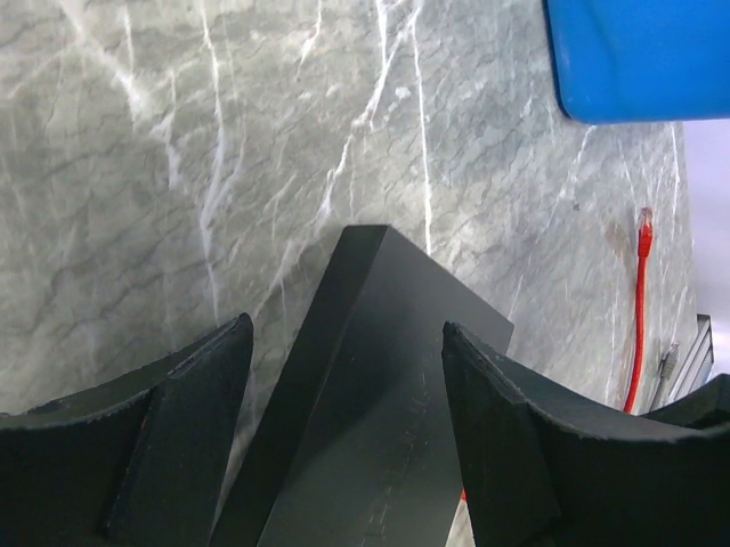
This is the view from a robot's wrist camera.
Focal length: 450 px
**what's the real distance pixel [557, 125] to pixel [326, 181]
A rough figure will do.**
Somewhere around 19 cm.

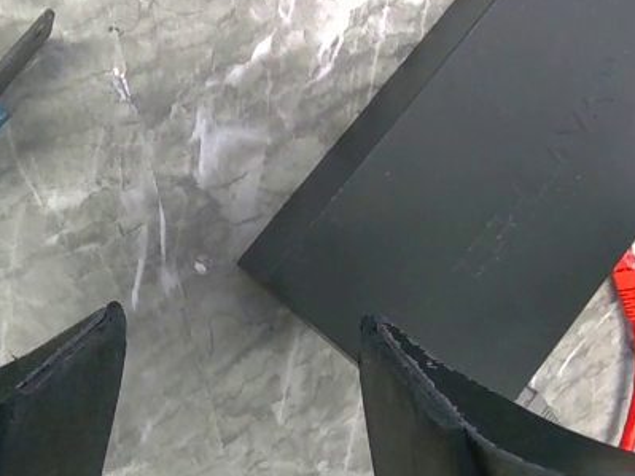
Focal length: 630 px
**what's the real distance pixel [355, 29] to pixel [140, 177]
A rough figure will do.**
Somewhere around 8 cm.

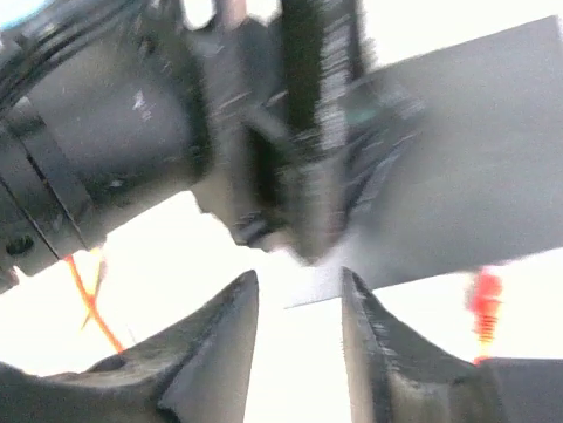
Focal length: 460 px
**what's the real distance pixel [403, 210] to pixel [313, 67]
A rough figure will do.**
Somewhere around 12 cm.

